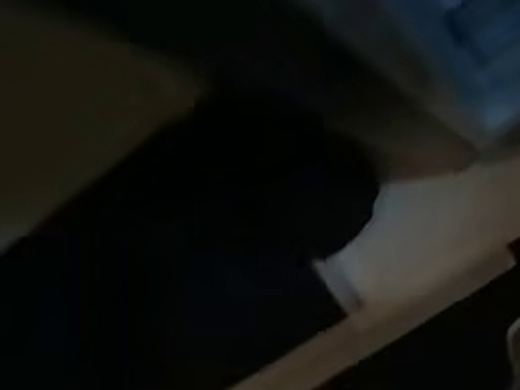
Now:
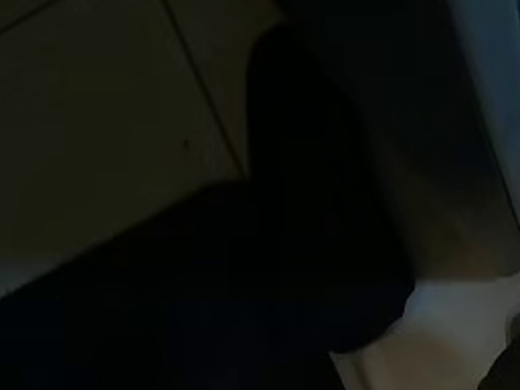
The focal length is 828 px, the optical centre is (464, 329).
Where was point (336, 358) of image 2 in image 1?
[318, 265]
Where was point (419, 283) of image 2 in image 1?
[383, 186]
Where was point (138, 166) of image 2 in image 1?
[106, 111]
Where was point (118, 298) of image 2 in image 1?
[111, 236]
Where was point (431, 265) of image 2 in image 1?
[391, 169]
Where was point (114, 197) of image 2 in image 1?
[88, 142]
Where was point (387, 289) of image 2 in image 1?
[354, 197]
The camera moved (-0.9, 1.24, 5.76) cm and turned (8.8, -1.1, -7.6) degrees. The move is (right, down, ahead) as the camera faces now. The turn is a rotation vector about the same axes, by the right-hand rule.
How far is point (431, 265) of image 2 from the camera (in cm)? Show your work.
Same point in image 1: (391, 169)
Lens distortion: small
Without the rotation = (391, 169) rotated by (-8.8, 1.1, 7.6) degrees = (421, 291)
Shift in y = 291 - 265 = 26 px
Pixels from centre = 291 - 329 = -38 px
Depth = (focal length * move down - pixels from centre * move ahead) / shift = (828 * 1.24 - (-38) * 5.76) / 26 = (1026.72 - (-218.88)) / 26 = 1245.6 / 26 = 47.9 cm
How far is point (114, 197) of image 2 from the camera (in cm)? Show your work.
Same point in image 1: (88, 142)
Lens distortion: small
Without the rotation = (88, 142) rotated by (-8.8, 1.1, 7.6) degrees = (135, 228)
Shift in y = 228 - 197 = 31 px
Pixels from centre = 228 - 329 = -101 px
Depth = (focal length * move down - pixels from centre * move ahead) / shift = (828 * 1.24 - (-101) * 5.76) / 31 = (1026.72 - (-581.76)) / 31 = 1608.48 / 31 = 51.9 cm
